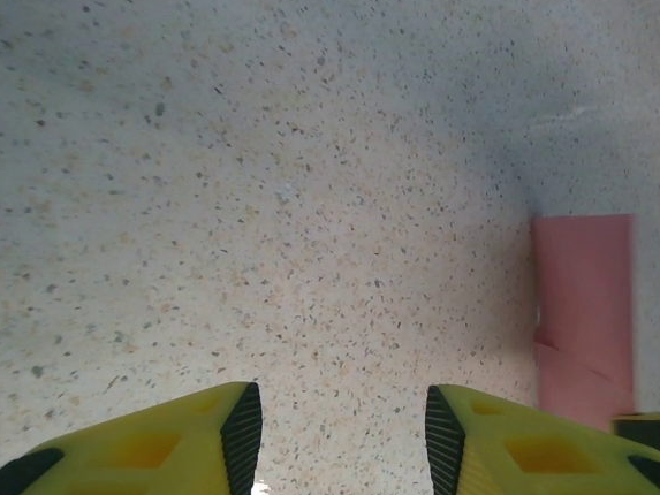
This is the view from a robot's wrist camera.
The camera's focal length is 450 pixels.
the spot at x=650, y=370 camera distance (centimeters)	46.4
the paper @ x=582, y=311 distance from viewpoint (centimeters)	28.5
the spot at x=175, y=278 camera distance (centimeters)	18.2
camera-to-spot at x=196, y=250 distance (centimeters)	18.7
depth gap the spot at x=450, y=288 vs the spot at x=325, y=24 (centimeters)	5.7
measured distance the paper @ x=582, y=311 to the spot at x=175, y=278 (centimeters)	24.9
